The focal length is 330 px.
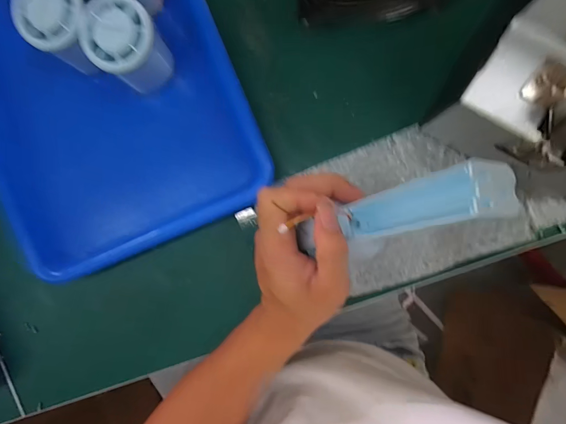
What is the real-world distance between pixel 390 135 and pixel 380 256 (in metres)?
0.11

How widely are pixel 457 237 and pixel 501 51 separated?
0.14m

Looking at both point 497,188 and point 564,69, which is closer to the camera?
point 497,188

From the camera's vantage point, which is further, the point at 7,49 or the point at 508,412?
the point at 508,412

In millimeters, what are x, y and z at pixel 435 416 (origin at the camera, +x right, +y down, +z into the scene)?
(113, 153, 238)

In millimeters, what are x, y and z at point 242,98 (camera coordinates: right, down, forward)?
(-36, -97, 288)

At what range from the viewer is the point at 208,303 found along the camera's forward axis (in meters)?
0.38

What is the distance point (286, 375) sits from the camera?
318 mm

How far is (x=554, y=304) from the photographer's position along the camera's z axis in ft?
2.11

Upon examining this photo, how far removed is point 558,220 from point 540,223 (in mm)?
13

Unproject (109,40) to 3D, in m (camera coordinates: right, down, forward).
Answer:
(-0.134, -0.132, 0.253)

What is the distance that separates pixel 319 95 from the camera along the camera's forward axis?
0.30 m

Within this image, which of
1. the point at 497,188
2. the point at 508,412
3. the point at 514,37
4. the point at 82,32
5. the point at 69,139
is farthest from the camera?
the point at 508,412

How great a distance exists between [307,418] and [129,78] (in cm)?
34.5

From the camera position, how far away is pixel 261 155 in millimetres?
285

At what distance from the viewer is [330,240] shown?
0.718 feet

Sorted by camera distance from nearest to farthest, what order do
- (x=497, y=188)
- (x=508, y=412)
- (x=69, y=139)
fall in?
(x=497, y=188) → (x=69, y=139) → (x=508, y=412)

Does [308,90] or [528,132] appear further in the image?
[308,90]

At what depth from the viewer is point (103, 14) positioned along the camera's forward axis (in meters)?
0.26

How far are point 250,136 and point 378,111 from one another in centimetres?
11.4

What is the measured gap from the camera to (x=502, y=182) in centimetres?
16.7

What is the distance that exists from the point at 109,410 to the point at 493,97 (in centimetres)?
77.8

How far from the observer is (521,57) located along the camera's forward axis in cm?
21.9
